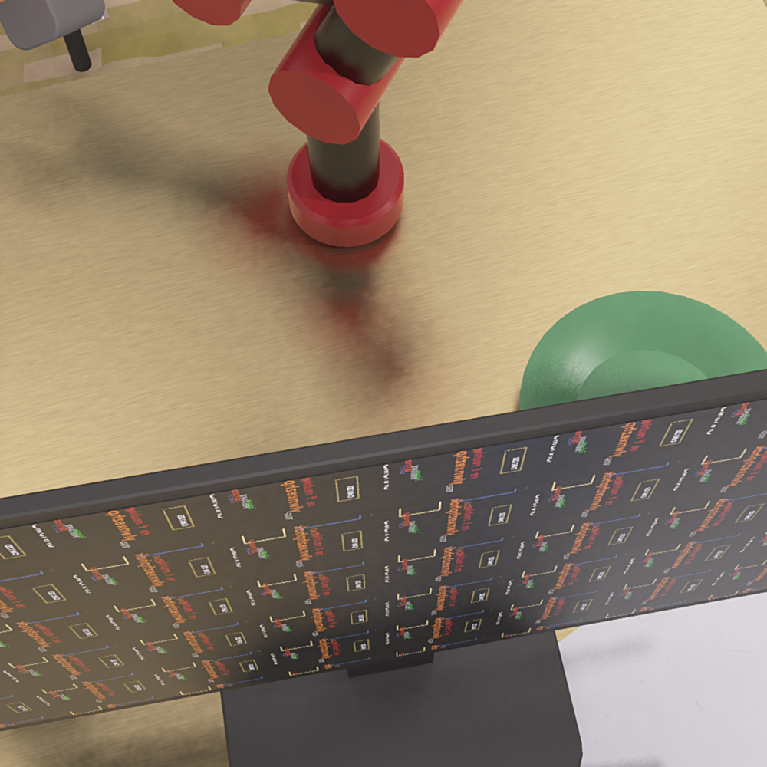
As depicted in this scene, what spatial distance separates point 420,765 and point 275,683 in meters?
0.105

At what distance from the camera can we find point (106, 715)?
0.801 m

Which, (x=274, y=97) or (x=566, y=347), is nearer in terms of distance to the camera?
(x=274, y=97)

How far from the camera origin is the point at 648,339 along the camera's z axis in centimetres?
90.5

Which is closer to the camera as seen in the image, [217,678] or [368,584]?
[368,584]

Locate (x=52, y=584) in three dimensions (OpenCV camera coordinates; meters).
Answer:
(-0.131, 0.079, 0.495)

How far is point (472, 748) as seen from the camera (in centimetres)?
78.1

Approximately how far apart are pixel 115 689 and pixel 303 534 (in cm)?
23.3

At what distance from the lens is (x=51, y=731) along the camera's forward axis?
797 mm

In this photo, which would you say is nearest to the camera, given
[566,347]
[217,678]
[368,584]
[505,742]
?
[368,584]

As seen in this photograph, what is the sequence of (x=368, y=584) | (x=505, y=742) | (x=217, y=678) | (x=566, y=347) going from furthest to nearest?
(x=566, y=347) → (x=505, y=742) → (x=217, y=678) → (x=368, y=584)

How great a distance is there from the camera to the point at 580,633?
822 mm

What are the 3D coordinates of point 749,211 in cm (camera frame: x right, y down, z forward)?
(28.1, -13.2, 95.9)

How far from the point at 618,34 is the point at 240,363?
1.392 feet

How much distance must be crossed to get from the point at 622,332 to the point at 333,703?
13.17 inches

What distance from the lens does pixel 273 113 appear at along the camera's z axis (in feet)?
3.281

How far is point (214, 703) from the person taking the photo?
80.4cm

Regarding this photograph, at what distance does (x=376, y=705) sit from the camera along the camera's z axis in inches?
31.22

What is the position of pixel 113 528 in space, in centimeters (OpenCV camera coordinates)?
(-9.7, 5.2, 45.1)

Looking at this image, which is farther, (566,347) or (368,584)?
(566,347)

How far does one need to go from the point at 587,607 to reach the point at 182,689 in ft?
0.760

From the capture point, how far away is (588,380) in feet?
2.935

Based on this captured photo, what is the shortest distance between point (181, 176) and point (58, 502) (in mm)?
587
